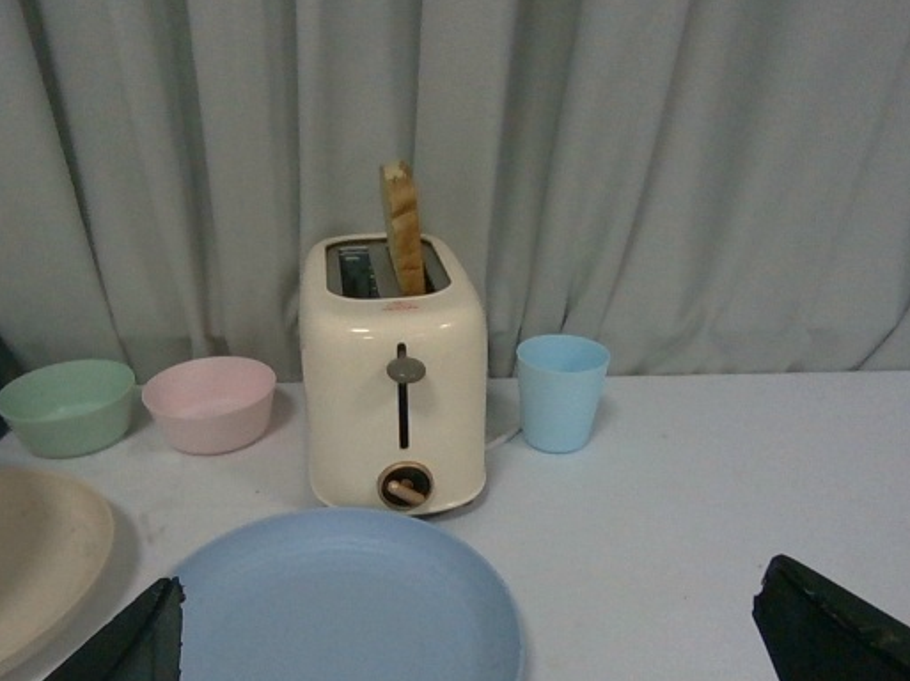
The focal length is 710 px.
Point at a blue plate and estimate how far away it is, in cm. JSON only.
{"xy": [353, 649], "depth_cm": 41.8}
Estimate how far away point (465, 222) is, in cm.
60.6
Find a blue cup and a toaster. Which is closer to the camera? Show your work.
Blue cup: at (554, 396), depth ≈ 57.4 cm
Toaster: at (392, 362), depth ≈ 44.5 cm
Comparison: 44.5 < 57.4
Answer: toaster
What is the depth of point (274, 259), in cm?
64.0
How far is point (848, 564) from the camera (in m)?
0.48
